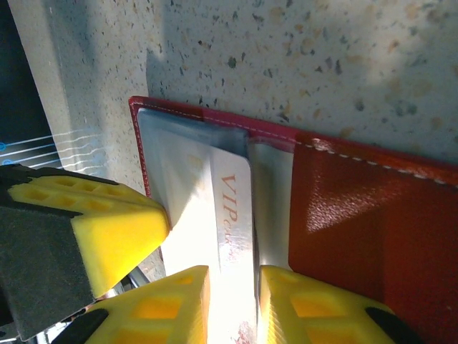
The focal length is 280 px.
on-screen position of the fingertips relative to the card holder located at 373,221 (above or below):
Below.
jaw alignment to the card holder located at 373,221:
3.0 centimetres right; 3.7 centimetres up.
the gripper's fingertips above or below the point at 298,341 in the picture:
Above.
